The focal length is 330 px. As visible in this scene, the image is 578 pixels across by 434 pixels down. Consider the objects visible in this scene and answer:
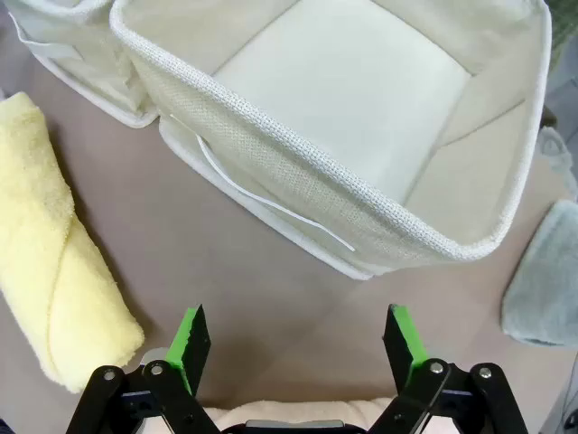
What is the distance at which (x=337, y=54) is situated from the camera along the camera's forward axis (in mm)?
287

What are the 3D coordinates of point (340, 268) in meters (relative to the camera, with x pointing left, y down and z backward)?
(-0.040, 0.034, -0.251)

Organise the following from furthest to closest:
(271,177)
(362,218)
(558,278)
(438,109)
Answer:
(438,109)
(558,278)
(271,177)
(362,218)

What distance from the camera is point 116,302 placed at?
0.631 feet

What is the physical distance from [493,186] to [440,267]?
139mm

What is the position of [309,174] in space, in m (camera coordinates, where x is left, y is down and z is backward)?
(-0.008, -0.019, -0.123)

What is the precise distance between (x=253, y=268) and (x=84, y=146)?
18.6 centimetres

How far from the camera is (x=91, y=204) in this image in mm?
240

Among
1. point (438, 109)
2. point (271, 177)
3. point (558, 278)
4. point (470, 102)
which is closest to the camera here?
point (271, 177)

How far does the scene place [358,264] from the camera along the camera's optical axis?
0.735 ft

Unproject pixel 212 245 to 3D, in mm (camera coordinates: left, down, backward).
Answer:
(59, 16, -249)

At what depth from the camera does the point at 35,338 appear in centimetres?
15.9

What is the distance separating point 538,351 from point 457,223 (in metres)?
0.266

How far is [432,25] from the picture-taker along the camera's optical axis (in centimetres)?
28.8

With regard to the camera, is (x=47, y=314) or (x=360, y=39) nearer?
(x=47, y=314)

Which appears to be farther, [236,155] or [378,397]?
[378,397]

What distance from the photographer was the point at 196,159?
0.796 ft

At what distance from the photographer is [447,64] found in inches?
12.03

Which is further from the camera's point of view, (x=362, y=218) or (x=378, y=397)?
(x=378, y=397)

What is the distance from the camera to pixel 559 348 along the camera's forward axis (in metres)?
0.279

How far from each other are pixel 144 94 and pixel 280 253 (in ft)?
0.535

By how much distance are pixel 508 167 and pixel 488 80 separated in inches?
6.80

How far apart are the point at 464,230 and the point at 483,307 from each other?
17.6cm
